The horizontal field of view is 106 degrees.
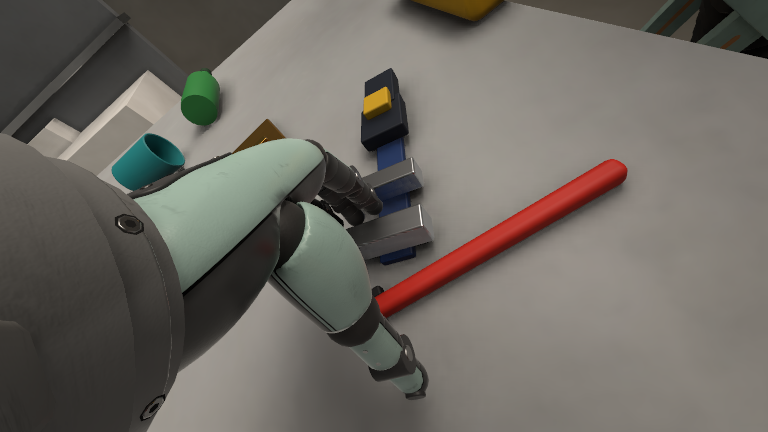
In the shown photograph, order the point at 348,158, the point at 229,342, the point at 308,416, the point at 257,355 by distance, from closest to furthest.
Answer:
1. the point at 308,416
2. the point at 257,355
3. the point at 229,342
4. the point at 348,158

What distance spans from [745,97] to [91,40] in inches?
135.64

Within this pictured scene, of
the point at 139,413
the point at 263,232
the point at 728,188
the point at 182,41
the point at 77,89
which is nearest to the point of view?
the point at 139,413

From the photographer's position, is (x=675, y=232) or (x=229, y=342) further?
(x=229, y=342)

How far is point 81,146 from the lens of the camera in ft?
6.571

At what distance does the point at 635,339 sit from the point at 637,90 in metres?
0.164

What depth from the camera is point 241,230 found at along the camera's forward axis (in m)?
0.068

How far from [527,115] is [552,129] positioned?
2.6cm

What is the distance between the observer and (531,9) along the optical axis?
297 millimetres

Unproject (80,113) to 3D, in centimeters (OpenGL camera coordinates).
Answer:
(-258.6, 87.3, -249.4)

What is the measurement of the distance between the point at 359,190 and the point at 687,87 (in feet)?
0.702

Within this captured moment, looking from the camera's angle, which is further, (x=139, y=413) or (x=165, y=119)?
(x=165, y=119)

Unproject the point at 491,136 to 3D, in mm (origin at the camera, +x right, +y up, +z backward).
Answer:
(88, 65, -239)

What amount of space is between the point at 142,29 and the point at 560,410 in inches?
196.41

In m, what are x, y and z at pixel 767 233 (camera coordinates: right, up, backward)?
(0.173, -0.008, -0.132)

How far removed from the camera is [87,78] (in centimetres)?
236.8

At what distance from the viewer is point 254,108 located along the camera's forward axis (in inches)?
22.02

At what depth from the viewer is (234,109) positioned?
61.8cm

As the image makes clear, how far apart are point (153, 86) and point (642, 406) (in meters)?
3.212

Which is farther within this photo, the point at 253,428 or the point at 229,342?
the point at 229,342

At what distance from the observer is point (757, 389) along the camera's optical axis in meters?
0.112

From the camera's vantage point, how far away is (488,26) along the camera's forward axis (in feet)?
1.046

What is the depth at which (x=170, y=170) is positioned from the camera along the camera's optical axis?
573mm
